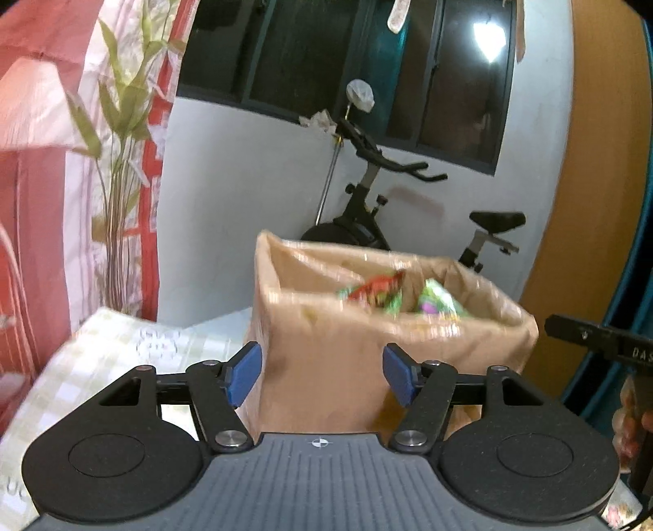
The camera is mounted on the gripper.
Question: I'm wondering how far the checked tablecloth at pixel (122, 351) is from the brown cardboard box at pixel (470, 351).
Answer: From the brown cardboard box at pixel (470, 351) to the checked tablecloth at pixel (122, 351) it is 0.484 m.

Question: Depth to the point at (321, 133), please.
Answer: Measured from the camera, the point at (321, 133) is 1.595 m away.

Question: the depth at the brown cardboard box at pixel (470, 351)?
Answer: From the lens, the brown cardboard box at pixel (470, 351) is about 0.246 m away.

Question: From this vantage point, how far off is the checked tablecloth at pixel (122, 351)?
Answer: From where the picture was taken, the checked tablecloth at pixel (122, 351) is about 0.406 m away.

Question: How far into the scene is the point at (339, 164), counting from the camera?
Answer: The distance between the lens and the point at (339, 164) is 1.755 m.

Question: What's the depth of the point at (490, 202) in this frame?
Answer: The image puts the point at (490, 202) at a depth of 1.273 m.

